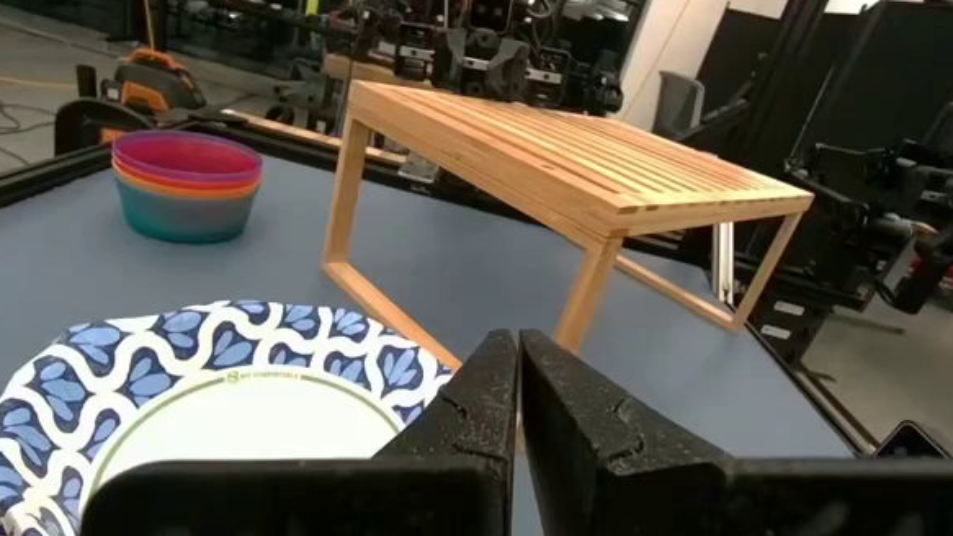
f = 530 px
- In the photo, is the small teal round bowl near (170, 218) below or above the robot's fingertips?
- Above.
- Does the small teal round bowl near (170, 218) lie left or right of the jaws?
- Left.
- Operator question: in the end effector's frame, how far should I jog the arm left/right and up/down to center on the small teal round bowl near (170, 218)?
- Left: 26.0 cm, then down: 6.0 cm.
